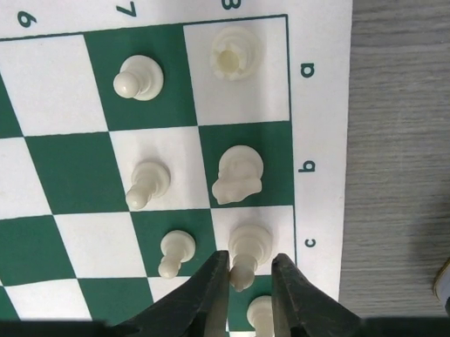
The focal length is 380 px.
Prompt: Compute the lateral displacement of the board @ <22, 244> from the center of the fingertips.
Response: 11.0cm to the left

Prompt: Moving forward 1cm along where it's aimed, does the hand stay short of the board @ <22, 244>? True or false?
Response: True

